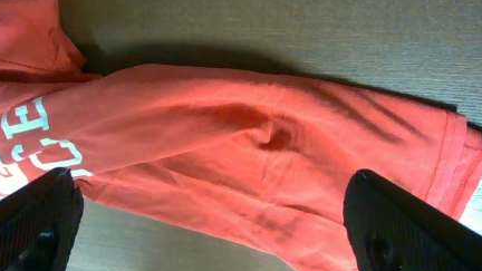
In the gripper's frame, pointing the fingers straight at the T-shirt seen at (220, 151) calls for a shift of 0.7 cm to the right and 11.9 cm down.
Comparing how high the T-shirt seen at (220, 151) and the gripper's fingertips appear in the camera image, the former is higher.
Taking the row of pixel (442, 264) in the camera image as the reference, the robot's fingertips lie above it.
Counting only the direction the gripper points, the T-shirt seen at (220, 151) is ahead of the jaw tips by 21.0 cm.
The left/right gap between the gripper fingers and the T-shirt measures 0.7 cm to the right.
